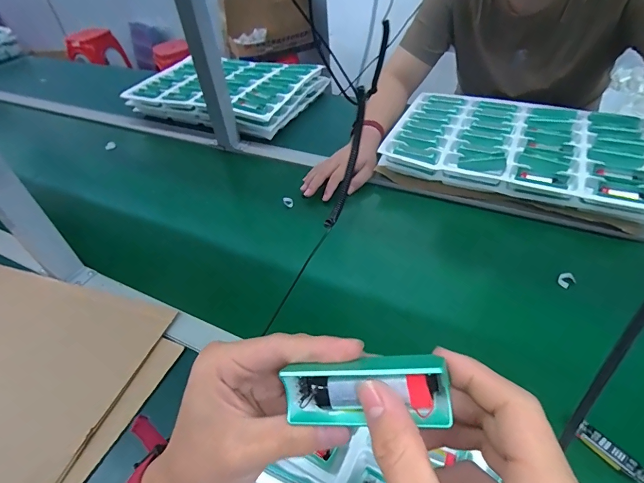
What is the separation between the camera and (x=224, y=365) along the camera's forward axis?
0.20 metres

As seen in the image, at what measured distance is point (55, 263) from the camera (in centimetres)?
77.8

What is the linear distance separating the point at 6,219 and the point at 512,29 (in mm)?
1090

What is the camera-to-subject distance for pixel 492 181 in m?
0.66

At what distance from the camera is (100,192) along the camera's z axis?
108.7 centimetres

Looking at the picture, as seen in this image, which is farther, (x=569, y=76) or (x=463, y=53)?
(x=463, y=53)

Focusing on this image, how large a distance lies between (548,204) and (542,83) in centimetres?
33.4

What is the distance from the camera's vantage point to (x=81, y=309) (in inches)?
24.47

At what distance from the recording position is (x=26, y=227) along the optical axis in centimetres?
73.9

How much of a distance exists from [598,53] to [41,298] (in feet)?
3.55

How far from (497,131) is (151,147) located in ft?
2.86

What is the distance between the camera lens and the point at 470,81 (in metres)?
0.89

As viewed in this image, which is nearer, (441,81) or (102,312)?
(102,312)

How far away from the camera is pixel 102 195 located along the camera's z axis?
3.604 ft

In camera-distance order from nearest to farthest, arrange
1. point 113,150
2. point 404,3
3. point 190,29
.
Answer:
point 190,29 → point 113,150 → point 404,3

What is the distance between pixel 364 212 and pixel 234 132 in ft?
1.14

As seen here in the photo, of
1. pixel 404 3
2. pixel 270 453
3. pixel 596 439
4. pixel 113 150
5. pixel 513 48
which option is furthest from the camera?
pixel 404 3

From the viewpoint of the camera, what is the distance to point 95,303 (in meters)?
0.63

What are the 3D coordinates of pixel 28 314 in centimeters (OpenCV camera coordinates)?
(-46.2, 11.4, 59.8)

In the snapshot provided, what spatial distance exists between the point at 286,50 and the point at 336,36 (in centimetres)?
74.9

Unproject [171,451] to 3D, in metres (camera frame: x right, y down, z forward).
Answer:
(-0.086, 0.120, 0.217)

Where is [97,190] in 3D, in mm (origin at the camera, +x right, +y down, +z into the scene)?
(-637, -144, 1076)

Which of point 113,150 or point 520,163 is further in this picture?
point 113,150
